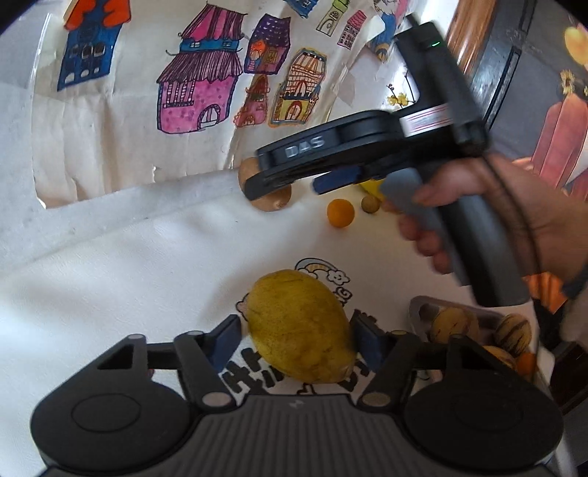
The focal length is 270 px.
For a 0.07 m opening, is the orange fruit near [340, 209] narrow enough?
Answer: yes
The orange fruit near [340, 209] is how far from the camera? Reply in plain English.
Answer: The orange fruit near [340, 209] has a depth from the camera of 0.311 m.
